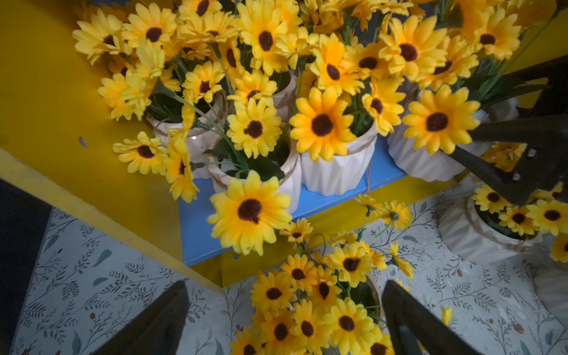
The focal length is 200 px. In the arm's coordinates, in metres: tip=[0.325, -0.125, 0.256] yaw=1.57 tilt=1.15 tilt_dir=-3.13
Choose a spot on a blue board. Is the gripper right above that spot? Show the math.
Blue board: pixel (200, 247)
Where the gripper would land: (288, 313)
Offset right in the picture ≈ -0.092 m
Offset up in the picture ≈ 0.058 m
Picture right, in the arm's axes = (cos(yaw), sin(yaw)) = (cos(1.57), sin(1.57)) = (0.001, 1.000)
Picture up, in the arm's axes = (-sin(yaw), cos(yaw)) = (-1.000, 0.001)
Move = offset right × picture right + offset up × picture up = -0.092 × (0.001, 1.000) + 0.058 × (-1.000, 0.001) = (-0.058, -0.092) m
Goal = tip + move = (0.325, -0.125) + (-0.058, -0.092) = (0.267, -0.217) m
Distance to move = √((-0.058)² + (-0.092)²) = 0.109 m
Lined up (within 0.02 m)? 0.109 ≥ 0.02, so no
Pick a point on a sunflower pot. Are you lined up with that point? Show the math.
Sunflower pot: pixel (470, 238)
Where the gripper would land: (288, 313)
Offset right in the picture ≈ 0.269 m
Offset up in the picture ≈ 0.095 m
Picture right, in the arm's axes = (cos(yaw), sin(yaw)) = (cos(1.57), sin(1.57)) = (0.001, 1.000)
Picture up, in the arm's axes = (-sin(yaw), cos(yaw)) = (-1.000, 0.001)
Move = offset right × picture right + offset up × picture up = 0.269 × (0.001, 1.000) + 0.095 × (-1.000, 0.001) = (-0.095, 0.269) m
Goal = tip + move = (0.325, -0.125) + (-0.095, 0.269) = (0.230, 0.144) m
Distance to move = √((-0.095)² + 0.269²) = 0.285 m
Lined up (within 0.02 m)? 0.285 ≥ 0.02, so no
